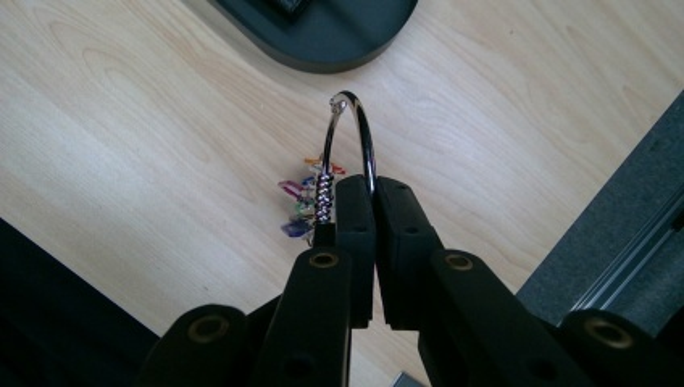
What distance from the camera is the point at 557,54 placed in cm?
30.8

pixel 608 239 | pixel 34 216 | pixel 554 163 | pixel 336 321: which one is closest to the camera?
pixel 336 321

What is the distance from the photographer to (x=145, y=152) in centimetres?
27.6

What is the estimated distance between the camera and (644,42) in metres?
0.316

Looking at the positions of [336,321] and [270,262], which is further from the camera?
[270,262]

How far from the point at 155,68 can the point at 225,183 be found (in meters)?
0.104

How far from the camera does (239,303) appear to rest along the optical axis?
289 mm

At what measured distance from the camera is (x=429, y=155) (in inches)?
11.81

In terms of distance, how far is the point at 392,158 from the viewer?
296mm

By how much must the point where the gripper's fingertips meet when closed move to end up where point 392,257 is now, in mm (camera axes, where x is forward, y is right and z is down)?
(-32, 3, 8)

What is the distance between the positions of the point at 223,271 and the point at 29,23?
238 millimetres

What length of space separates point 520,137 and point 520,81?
0.049 m

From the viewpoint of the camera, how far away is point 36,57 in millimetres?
265

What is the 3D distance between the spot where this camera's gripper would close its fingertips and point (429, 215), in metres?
0.202

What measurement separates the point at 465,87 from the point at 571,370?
0.288 metres

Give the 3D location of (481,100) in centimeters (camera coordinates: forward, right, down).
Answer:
(30.2, 12.1, -8.0)

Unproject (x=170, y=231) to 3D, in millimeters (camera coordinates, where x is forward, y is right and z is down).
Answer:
(281, -138, 31)

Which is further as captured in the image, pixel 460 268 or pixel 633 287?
pixel 633 287

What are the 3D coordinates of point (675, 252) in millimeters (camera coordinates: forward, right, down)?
(1089, 1043, 185)

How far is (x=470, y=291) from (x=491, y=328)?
10 mm

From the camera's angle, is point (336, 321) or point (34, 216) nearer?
point (336, 321)

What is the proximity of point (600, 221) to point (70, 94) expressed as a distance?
1.291m

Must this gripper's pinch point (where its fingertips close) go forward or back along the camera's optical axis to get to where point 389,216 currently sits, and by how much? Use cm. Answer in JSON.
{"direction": "back", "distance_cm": 2.5}

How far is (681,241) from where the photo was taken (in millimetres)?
1088

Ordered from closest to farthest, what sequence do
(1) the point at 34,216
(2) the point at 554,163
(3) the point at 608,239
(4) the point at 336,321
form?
1. (4) the point at 336,321
2. (1) the point at 34,216
3. (2) the point at 554,163
4. (3) the point at 608,239

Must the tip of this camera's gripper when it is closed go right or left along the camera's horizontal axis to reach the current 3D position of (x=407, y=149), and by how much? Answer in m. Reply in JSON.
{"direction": "right", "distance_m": 0.047}

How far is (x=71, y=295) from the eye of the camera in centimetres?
27.8
